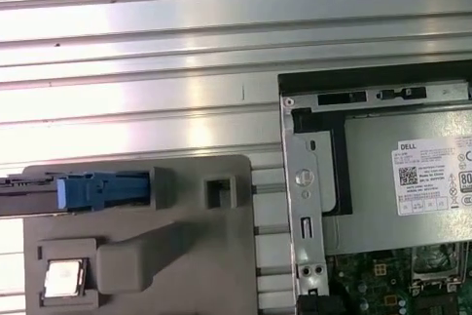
How wide should I open the fingers to get around the small silver chip at (x=64, y=281) (centimeters)? Answer: Just about 3.6 cm.
